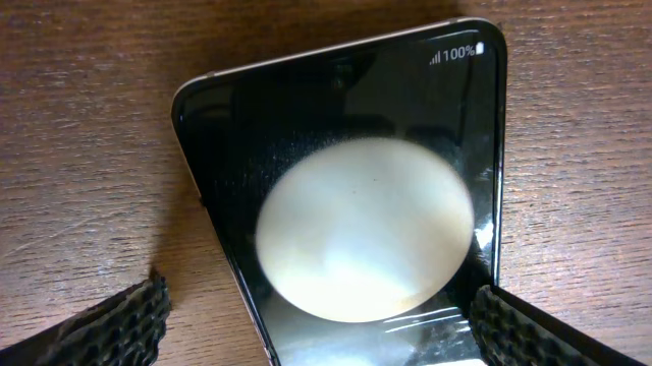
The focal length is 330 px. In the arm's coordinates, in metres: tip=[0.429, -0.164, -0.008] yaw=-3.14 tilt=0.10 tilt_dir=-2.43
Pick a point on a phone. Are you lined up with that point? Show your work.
Phone: pixel (409, 84)
Spot straight below the gripper: (323, 300)
Error right in the image ~ 0.018 m
Error up in the image ~ 0.061 m
Image right, in the arm's axes = (cos(yaw), sin(yaw)) = (cos(-3.14), sin(-3.14)) = (-1.000, -0.002)
Image up, in the arm's axes = (-sin(yaw), cos(yaw)) = (0.002, -1.000)
Move = error right * image right + error up * image up = 0.018 * (-1.000, -0.002) + 0.061 * (0.002, -1.000) = (-0.018, -0.061) m
Goal = tip + move = (0.429, -0.164) + (-0.018, -0.061) = (0.411, -0.225) m
Length of the move = sqrt((-0.018)**2 + (-0.061)**2) = 0.064 m
Lined up (within 0.02 m)? 0.064 >= 0.02, so no
